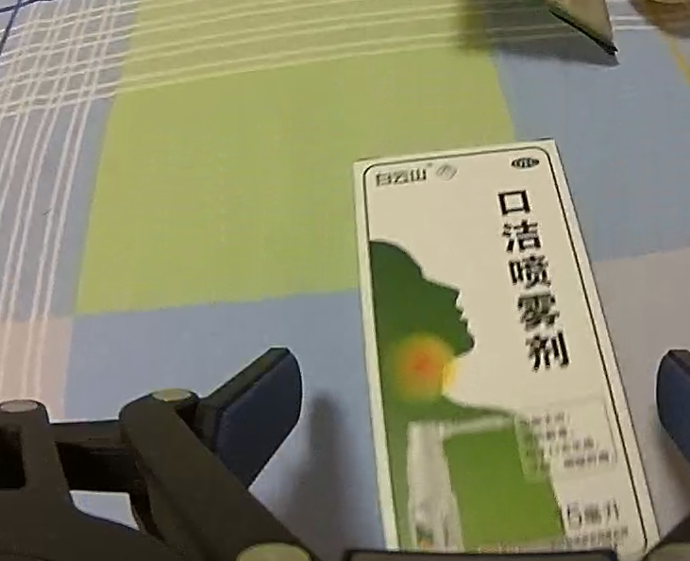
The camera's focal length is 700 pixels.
Along the camera's viewing axis, the spot at (616,477) is 0.154 metres out.
A straight line from the spot at (51,161) to the spot at (92,368) would be 0.089 metres long.
Measured point to point, the spot at (583,214) and the spot at (143,365) are 0.138 metres apart.
The estimated depth of the spot at (193,325) from the camera is 0.203 metres.
The distance from the camera to the spot at (316,46) is 0.253 metres.
Relative to the camera, the spot at (143,365) sits at a depth of 0.199 metres.
Seen from the camera, the spot at (583,214) lies at a depth of 0.201 metres.
